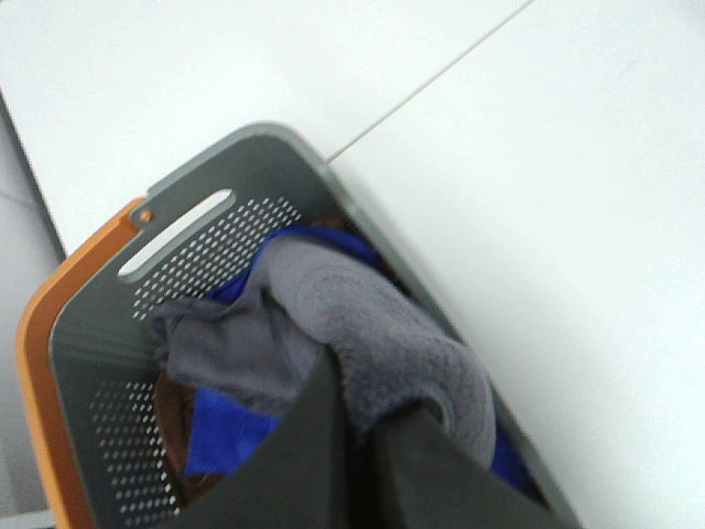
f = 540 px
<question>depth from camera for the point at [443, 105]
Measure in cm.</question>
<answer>57.9 centimeters</answer>
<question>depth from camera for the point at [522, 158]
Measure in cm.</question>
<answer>53.5 centimeters</answer>
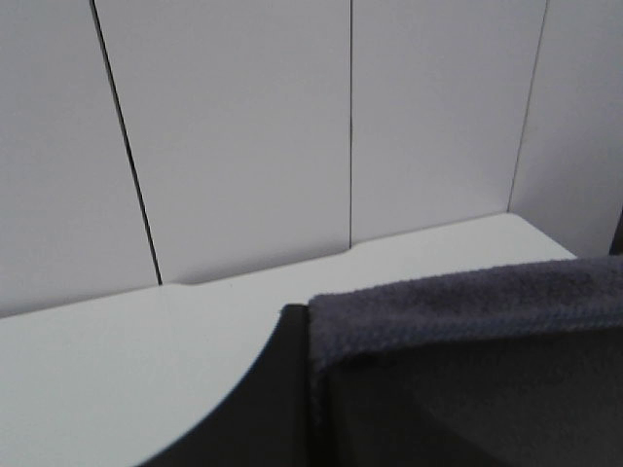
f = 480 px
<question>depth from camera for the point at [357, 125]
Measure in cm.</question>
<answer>91.5 centimeters</answer>
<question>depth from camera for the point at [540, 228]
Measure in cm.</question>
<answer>121.5 centimeters</answer>
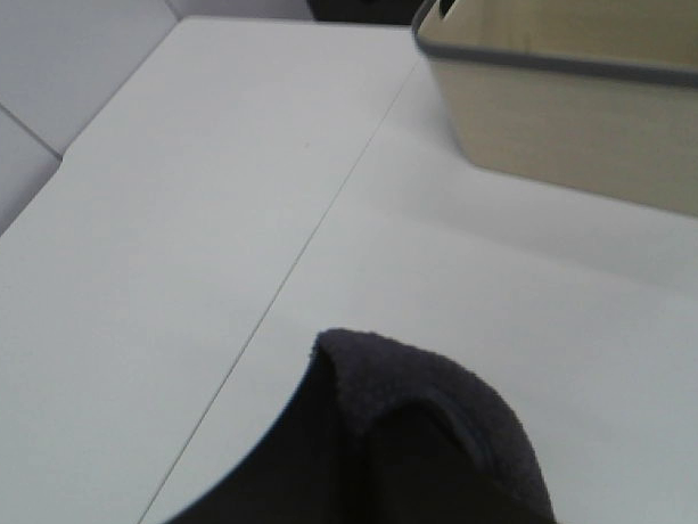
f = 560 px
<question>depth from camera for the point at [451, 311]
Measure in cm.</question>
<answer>61.3 centimeters</answer>
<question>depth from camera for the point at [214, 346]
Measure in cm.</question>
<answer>69.8 centimeters</answer>
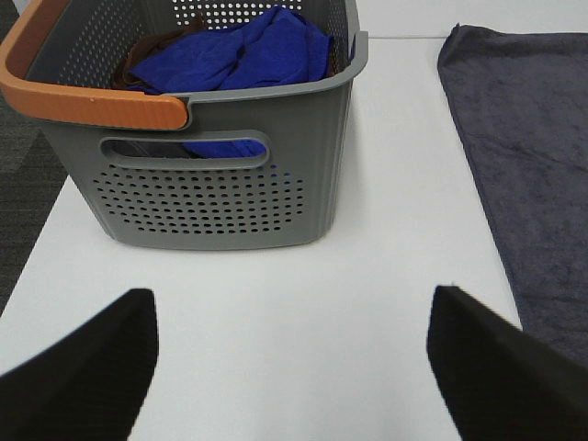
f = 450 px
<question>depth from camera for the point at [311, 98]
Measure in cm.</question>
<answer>29.0 centimeters</answer>
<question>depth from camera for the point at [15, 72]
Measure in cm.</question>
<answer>32.3 centimeters</answer>
